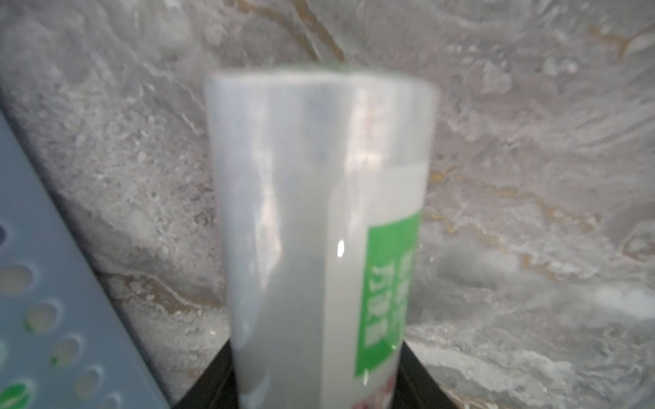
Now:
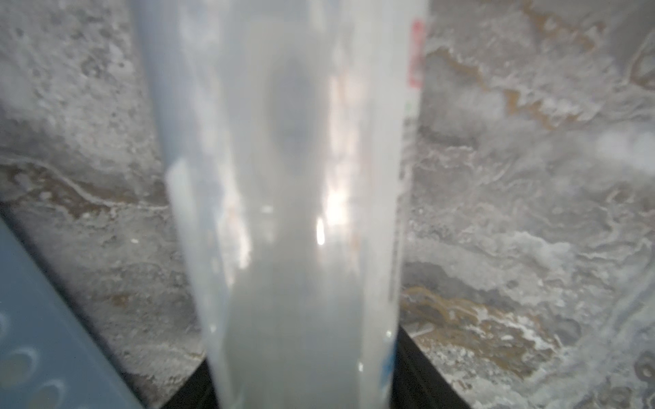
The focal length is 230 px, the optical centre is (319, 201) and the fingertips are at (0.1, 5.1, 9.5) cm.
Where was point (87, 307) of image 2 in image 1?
[165, 376]
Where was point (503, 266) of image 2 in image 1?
[513, 375]
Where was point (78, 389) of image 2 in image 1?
out of view
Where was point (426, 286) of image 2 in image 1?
[446, 384]
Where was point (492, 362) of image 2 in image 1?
out of view
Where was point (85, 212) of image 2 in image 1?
[178, 310]
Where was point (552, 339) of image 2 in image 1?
out of view
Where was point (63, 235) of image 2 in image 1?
[158, 324]
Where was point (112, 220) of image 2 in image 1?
[198, 317]
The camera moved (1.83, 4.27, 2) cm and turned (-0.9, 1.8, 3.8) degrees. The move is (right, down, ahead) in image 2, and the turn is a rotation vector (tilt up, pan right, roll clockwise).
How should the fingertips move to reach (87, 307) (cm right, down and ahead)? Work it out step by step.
Same point in image 1: (165, 376)
Lens distortion: small
Without the rotation = (165, 376) rotated by (0.9, -1.8, -3.8) degrees = (168, 384)
Disparity in x = 168 - 87 = 81 px
Pixels from centre = 168 - 319 = -151 px
Depth = (focal length * move right - pixels from centre * move ahead) / disparity = (230 * 1.83 - (-151) * 2) / 81 = (420.9 - (-302)) / 81 = 722.9 / 81 = 8.9 cm
Right of the camera ~ -9.0 cm
Down from the camera ~ 3.9 cm
Offset = (right, down, depth) - fingertips = (-9.0, 3.9, 8.9) - (0.1, 5.1, 9.5) = (-9.1, -1.2, -0.6) cm
Between the fingers? no
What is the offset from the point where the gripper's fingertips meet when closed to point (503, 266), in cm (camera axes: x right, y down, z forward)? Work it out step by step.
Same point in image 1: (513, 375)
Lens distortion: small, but non-square pixels can throw off triangulation
Depth by eye ~ 8.6 cm
Right of the camera = (x - centre x) * depth / focal length = (503 - 319) * 8.6 / 230 = 6.9 cm
Down from the camera = (y - centre y) * depth / focal length = (266 - 201) * 8.6 / 230 = 2.4 cm
Offset = (right, down, depth) - fingertips = (6.9, 2.4, 8.6) - (0.1, 5.1, 9.5) = (6.8, -2.7, -0.9) cm
Between the fingers? no
